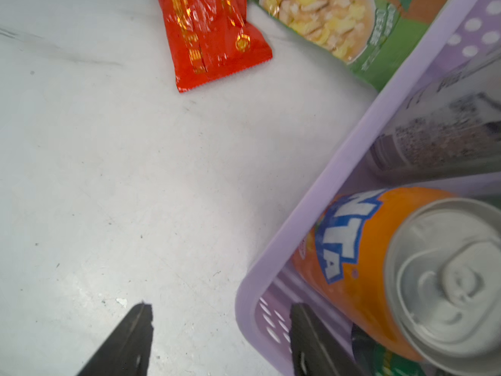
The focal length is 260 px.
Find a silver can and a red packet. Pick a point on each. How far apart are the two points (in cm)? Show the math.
Silver can: at (465, 273), depth ~ 8.6 cm
Red packet: at (217, 45), depth ~ 20.8 cm
Offset in the image plane ~ 15.4 cm
Depth offset = 20.8 - 8.6 = 12.2 cm
Distance = sqrt(offset in the image plane**2 + depth offset**2) = sqrt(15.4**2 + 12.2**2) = 19.6 cm
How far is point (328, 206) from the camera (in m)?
0.131
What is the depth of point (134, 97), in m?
0.219
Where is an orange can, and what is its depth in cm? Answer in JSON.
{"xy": [338, 259], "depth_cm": 10.6}
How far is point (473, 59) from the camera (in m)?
0.123
